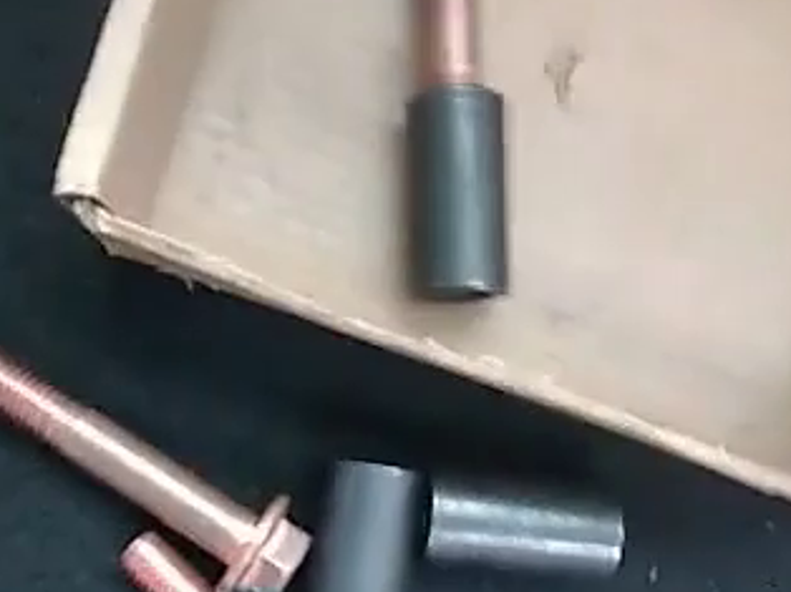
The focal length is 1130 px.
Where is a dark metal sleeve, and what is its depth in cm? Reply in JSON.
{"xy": [374, 522], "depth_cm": 19.2}
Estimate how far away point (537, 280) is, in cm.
20.8
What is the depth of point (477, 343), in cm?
20.7
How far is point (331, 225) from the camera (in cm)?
20.4
